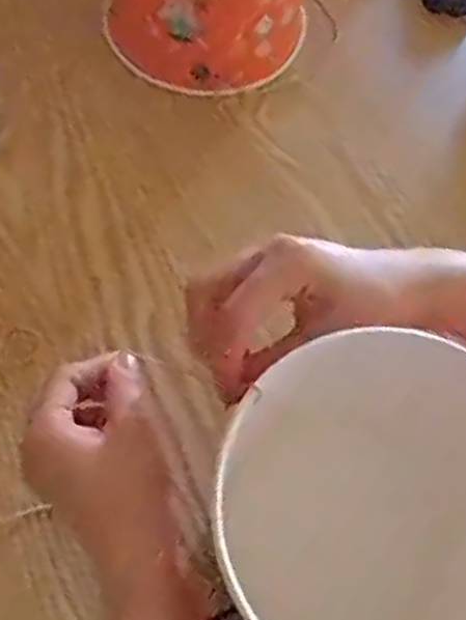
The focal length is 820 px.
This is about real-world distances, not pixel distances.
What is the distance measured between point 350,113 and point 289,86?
5.4cm

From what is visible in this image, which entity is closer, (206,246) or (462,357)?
(462,357)

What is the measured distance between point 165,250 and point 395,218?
0.565 ft

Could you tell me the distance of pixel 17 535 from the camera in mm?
472

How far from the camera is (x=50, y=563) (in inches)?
18.34

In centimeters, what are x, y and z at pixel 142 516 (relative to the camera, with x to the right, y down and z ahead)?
(-4.5, 10.2, 40.7)

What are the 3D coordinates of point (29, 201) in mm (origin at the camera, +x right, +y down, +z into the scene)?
(-145, -78, 581)

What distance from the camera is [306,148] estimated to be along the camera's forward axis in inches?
24.32

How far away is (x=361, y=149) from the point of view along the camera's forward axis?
2.072ft

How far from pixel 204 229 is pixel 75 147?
4.70 inches

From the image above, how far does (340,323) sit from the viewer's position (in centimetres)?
40.3

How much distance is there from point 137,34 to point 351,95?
178mm

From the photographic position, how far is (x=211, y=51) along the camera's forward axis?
59.6cm

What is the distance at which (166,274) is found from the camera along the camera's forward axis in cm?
56.2

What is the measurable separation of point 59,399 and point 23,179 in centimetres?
23.2

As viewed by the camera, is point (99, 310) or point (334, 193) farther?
point (334, 193)

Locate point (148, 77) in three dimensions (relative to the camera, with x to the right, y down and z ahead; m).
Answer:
(-0.065, -0.181, 0.629)

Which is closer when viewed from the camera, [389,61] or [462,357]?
[462,357]

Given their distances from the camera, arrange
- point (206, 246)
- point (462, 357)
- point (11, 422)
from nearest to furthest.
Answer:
point (462, 357) → point (11, 422) → point (206, 246)

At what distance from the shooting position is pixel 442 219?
1.978 feet

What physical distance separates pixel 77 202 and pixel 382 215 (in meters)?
0.223

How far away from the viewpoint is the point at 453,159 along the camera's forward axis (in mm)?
640

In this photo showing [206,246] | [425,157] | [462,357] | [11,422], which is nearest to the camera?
[462,357]
